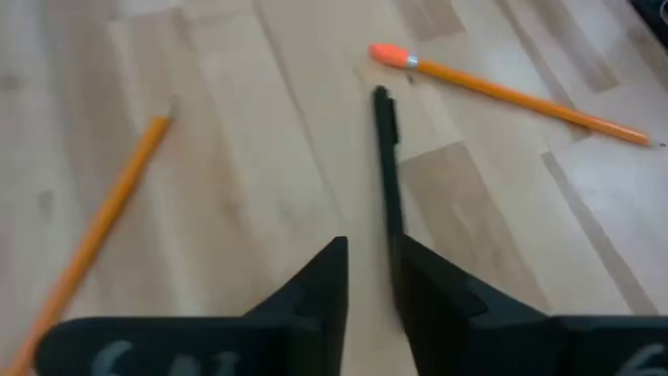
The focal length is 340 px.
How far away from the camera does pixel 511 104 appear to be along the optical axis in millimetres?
212

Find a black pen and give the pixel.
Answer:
(388, 166)

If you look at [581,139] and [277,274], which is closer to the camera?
[277,274]

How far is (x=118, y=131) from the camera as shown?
18.0cm

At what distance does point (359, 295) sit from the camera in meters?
0.168

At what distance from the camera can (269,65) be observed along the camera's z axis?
20.2 centimetres

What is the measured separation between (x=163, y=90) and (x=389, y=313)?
0.567ft

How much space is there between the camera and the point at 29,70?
0.185 meters

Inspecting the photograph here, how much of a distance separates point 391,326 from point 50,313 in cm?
15.6

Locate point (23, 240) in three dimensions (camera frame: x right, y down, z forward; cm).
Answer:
(-15.0, 2.4, 15.9)

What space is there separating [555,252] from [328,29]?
189mm

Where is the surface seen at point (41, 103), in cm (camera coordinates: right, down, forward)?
(-16.0, -4.7, 18.0)

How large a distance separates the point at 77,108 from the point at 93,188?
48 millimetres

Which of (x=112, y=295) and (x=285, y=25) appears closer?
(x=112, y=295)

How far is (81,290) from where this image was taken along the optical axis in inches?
6.13

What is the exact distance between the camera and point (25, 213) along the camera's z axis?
6.42 inches

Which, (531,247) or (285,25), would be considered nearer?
(531,247)

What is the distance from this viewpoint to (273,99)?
19.6 centimetres
